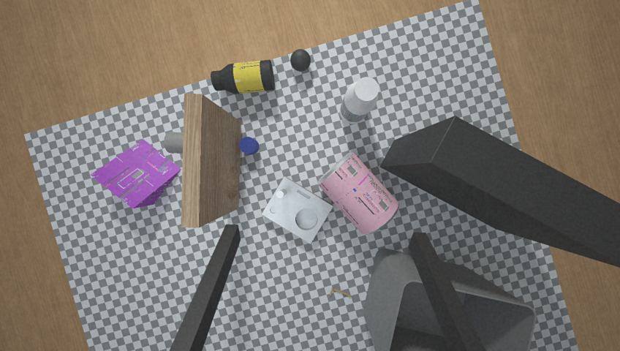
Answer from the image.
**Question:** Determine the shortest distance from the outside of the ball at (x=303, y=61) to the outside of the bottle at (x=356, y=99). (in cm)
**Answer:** ~7.8 cm

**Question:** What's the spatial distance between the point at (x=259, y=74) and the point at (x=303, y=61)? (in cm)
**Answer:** ~7.4 cm

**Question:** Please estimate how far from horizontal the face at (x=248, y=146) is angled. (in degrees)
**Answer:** ~0°

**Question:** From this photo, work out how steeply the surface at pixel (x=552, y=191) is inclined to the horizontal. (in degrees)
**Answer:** ~0°

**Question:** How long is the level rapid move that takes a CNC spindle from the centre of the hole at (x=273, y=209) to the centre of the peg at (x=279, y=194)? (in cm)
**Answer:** ~3.3 cm

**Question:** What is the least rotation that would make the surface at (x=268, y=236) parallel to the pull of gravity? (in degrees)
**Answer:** ~90°

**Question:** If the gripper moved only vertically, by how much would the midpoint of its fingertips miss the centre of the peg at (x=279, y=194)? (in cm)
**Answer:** ~5.6 cm

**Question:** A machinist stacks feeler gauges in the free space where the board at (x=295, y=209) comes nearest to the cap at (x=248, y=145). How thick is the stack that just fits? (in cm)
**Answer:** ~6.3 cm

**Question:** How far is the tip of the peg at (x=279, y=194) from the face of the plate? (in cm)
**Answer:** ~4.5 cm

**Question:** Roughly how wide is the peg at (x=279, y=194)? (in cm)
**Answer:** ~1.0 cm

